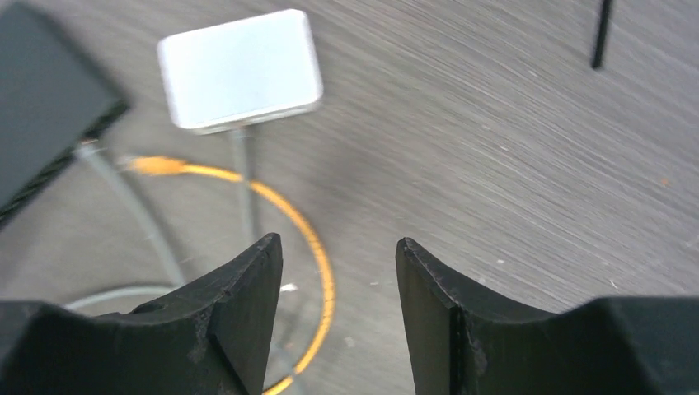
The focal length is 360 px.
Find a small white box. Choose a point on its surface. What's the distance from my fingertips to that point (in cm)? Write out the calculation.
Where the fingertips would meet: at (338, 245), depth ≈ 14.9 cm
Small white box: at (239, 66), depth ≈ 25.1 cm
Forward = object depth − fingertip depth = 25.1 − 14.9 = 10.2 cm
Right of the fingertips ≈ -7.2 cm
Down from the fingertips ≈ -11.4 cm
Straight-line distance = √(forward² + right² + down²) = √(10.2² + (-7.2)² + (-11.4)²) = 16.9 cm
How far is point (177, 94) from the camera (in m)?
0.251
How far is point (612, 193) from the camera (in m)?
0.284
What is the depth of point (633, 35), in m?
0.282
